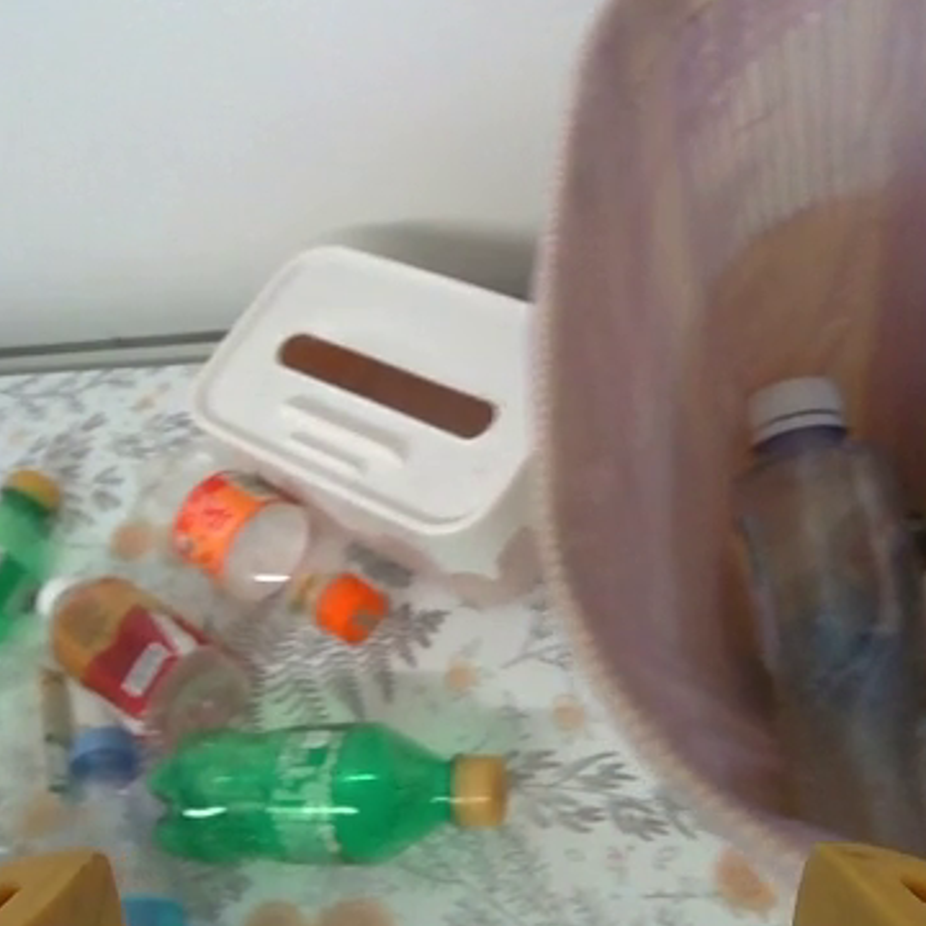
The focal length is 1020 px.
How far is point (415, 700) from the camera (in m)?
0.496
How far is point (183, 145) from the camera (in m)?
0.549
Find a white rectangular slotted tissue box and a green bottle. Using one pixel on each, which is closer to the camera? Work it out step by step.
White rectangular slotted tissue box: pixel (366, 384), depth ≈ 49.0 cm
Green bottle: pixel (309, 790), depth ≈ 42.3 cm
Comparison: 42.3 < 49.0
Closer: green bottle
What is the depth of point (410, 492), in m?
0.447
